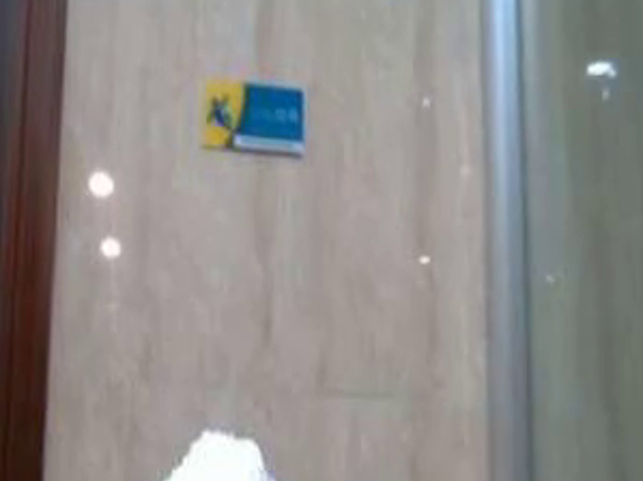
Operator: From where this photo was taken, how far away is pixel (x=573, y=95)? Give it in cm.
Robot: 90.8
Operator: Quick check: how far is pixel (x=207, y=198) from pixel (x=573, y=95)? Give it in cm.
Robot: 45.0
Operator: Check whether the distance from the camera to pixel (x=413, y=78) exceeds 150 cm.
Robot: No.
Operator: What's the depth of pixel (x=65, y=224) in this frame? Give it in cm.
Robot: 76.2
